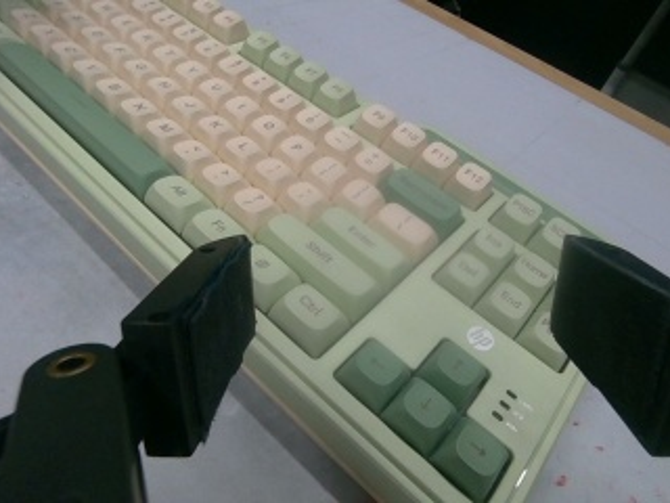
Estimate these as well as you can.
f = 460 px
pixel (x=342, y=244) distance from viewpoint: 175 millimeters
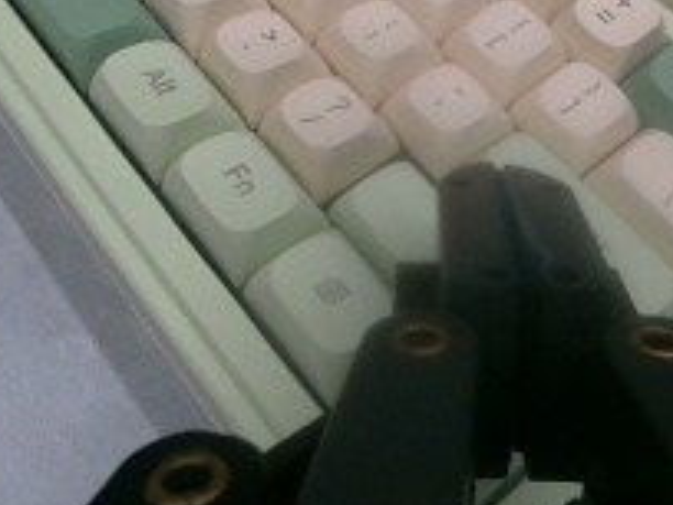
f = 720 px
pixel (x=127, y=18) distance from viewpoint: 128 millimeters
